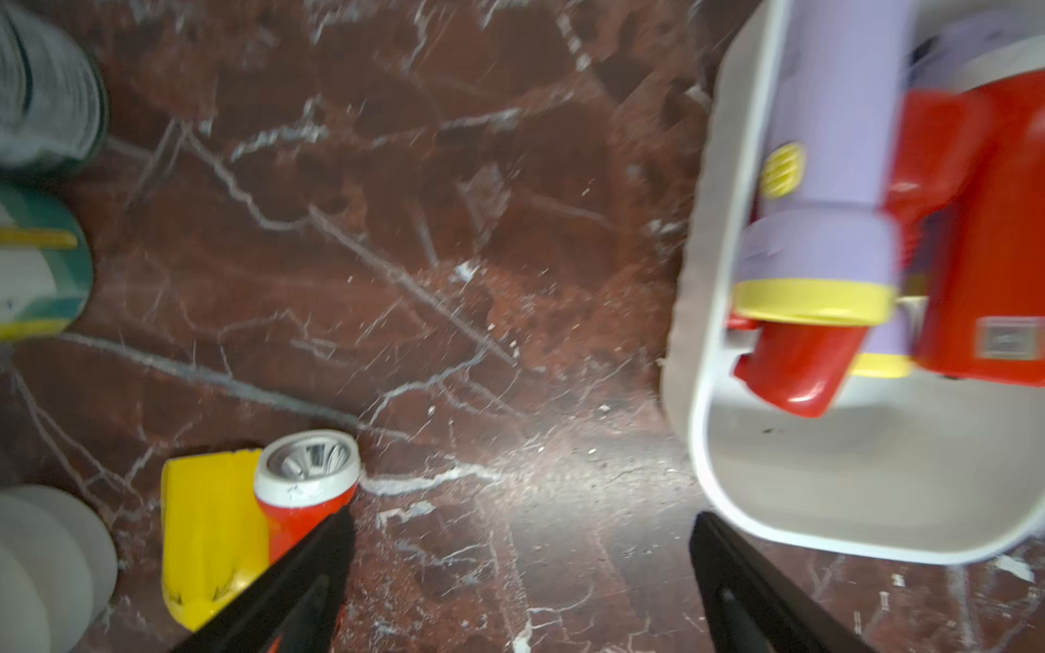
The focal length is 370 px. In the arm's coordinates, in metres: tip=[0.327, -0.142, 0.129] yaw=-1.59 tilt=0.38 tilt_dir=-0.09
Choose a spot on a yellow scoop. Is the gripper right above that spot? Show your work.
Yellow scoop: at (209, 537)
Going straight down, the gripper lands at: (515, 397)
Gap right in the picture ≈ -0.169 m
Gap up in the picture ≈ -0.067 m
Picture right, in the arm's axes = (cos(yaw), sin(yaw)) = (cos(-1.59), sin(-1.59)) = (-0.019, -1.000)
Picture up, in the arm's axes = (-sin(yaw), cos(yaw)) = (1.000, -0.019)
Move = gap right · picture right + gap up · picture up = -0.169 · (-0.019, -1.000) + (-0.067) · (1.000, -0.019) = (-0.064, 0.170) m
Goal = tip + move = (0.327, -0.142) + (-0.064, 0.170) = (0.263, 0.028) m
Length of the move = √((-0.064)² + 0.170²) = 0.182 m
Lined up (within 0.02 m)? 0.182 ≥ 0.02, so no
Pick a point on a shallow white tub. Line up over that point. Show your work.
Shallow white tub: at (848, 476)
Going straight down, the gripper lands at: (515, 397)
Gap right in the picture ≈ 0.186 m
Gap up in the picture ≈ -0.039 m
Picture right, in the arm's axes = (cos(yaw), sin(yaw)) = (cos(-1.59), sin(-1.59)) = (-0.019, -1.000)
Picture up, in the arm's axes = (-sin(yaw), cos(yaw)) = (1.000, -0.019)
Move = gap right · picture right + gap up · picture up = 0.186 · (-0.019, -1.000) + (-0.039) · (1.000, -0.019) = (-0.043, -0.185) m
Goal = tip + move = (0.327, -0.142) + (-0.043, -0.185) = (0.284, -0.327) m
Length of the move = √((-0.043)² + (-0.185)²) = 0.190 m
Lined up before the move (within 0.02 m)? 0.190 ≥ 0.02, so no
